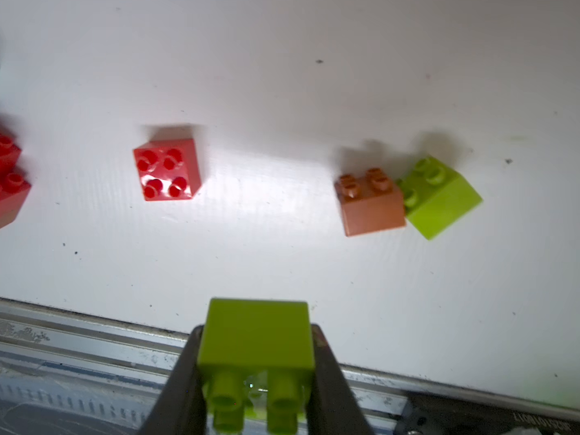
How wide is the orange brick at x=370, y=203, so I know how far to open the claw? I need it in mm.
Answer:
For the orange brick at x=370, y=203, the width is 31 mm.
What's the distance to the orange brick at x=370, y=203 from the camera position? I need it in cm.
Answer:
The z-distance from the camera to the orange brick at x=370, y=203 is 14.3 cm.
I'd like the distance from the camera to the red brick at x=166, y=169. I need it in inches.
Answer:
Along the camera's viewing axis, the red brick at x=166, y=169 is 6.4 in out.
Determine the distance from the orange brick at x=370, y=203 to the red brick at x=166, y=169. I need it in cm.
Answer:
The red brick at x=166, y=169 lies at a distance from the orange brick at x=370, y=203 of about 11.5 cm.
